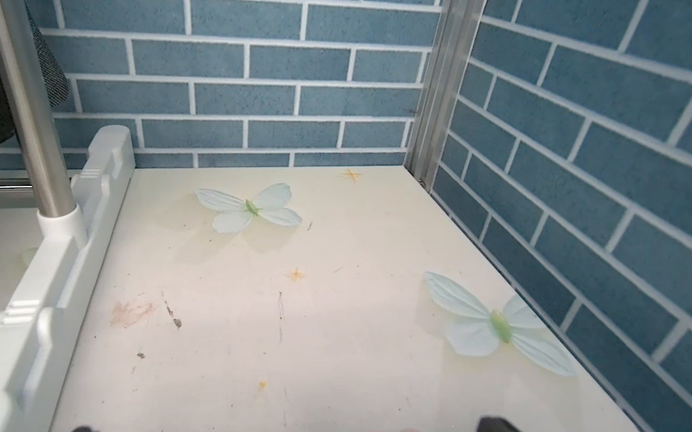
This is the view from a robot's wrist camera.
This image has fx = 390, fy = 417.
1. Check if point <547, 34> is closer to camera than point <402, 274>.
Nope
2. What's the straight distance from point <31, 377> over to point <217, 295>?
13.2 cm
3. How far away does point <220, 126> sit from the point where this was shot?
45.0 cm
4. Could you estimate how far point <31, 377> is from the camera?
17.6 cm
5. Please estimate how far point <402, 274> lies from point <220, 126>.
26.6 cm
